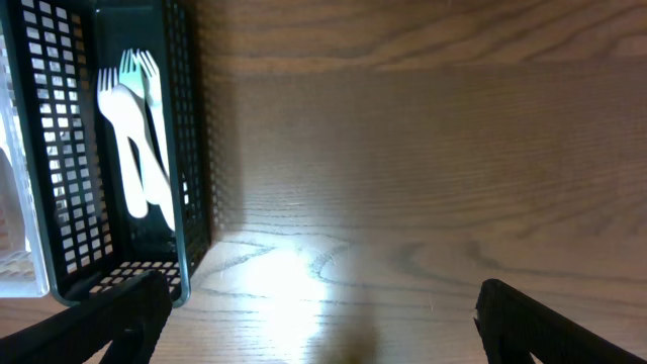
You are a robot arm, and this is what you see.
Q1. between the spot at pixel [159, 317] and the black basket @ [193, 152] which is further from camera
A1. the black basket @ [193, 152]

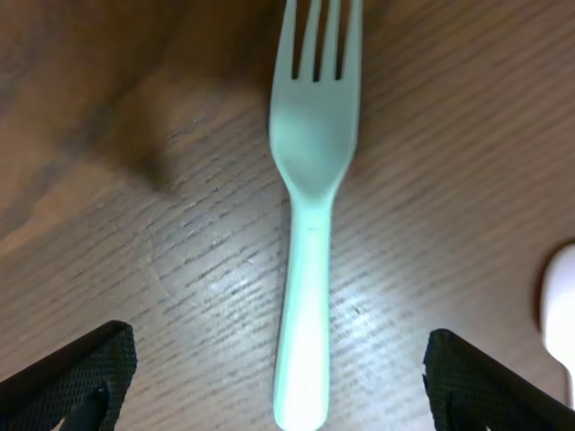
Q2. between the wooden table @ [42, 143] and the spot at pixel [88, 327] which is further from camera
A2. the spot at pixel [88, 327]

